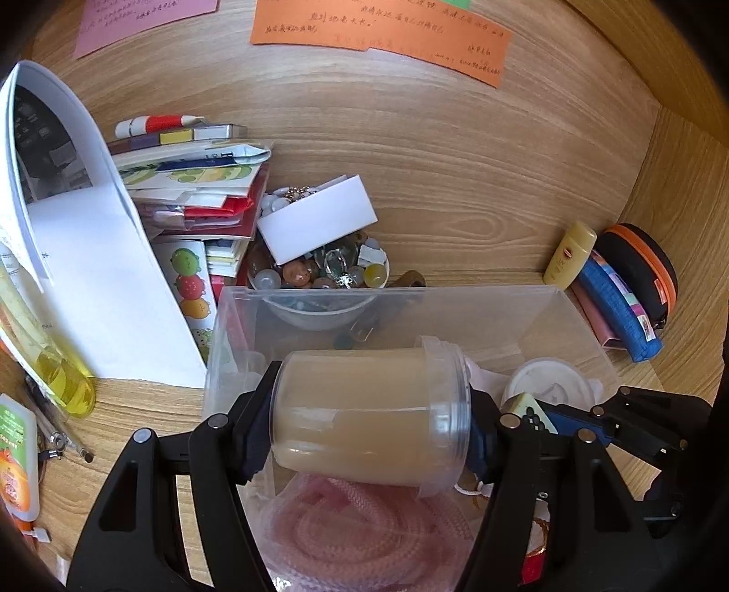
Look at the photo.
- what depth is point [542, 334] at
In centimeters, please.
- 21.6 cm.
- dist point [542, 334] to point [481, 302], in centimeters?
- 8.8 cm.
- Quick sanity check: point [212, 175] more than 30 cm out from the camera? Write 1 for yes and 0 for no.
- 0
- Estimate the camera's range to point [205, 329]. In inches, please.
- 6.2 in.
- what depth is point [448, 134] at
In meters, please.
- 0.209 m.
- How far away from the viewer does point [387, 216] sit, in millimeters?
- 256 mm.
